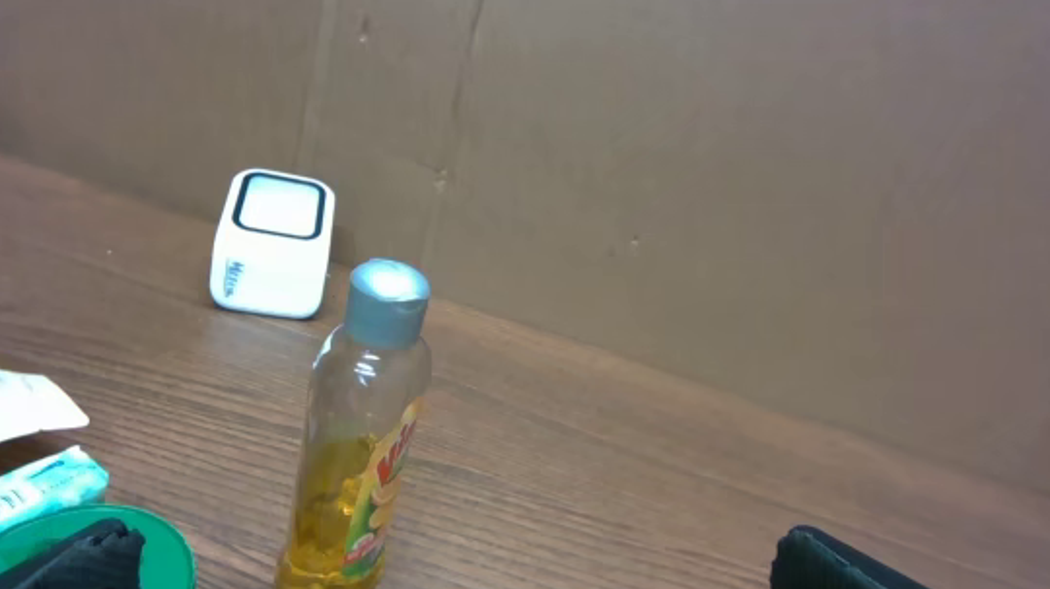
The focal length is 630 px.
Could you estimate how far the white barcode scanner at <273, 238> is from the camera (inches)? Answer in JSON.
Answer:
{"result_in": 20.1}
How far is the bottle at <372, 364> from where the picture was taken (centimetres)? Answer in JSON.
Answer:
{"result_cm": 23.9}
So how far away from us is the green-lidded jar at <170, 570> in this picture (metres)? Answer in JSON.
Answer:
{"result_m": 0.194}
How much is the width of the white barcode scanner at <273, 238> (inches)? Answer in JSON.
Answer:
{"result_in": 3.4}
